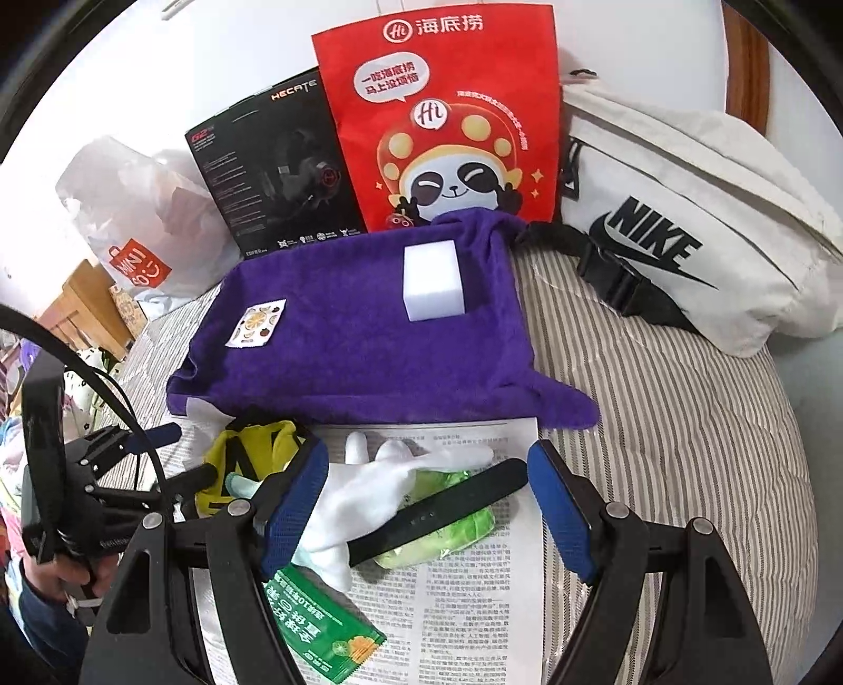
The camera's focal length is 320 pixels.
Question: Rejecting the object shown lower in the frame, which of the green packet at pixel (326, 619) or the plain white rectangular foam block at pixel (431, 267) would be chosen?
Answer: The plain white rectangular foam block

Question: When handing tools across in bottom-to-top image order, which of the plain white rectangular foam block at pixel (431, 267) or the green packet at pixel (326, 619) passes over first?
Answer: The green packet

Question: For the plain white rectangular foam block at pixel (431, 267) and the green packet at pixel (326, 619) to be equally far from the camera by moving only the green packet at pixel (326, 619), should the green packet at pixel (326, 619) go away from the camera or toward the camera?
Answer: Away from the camera

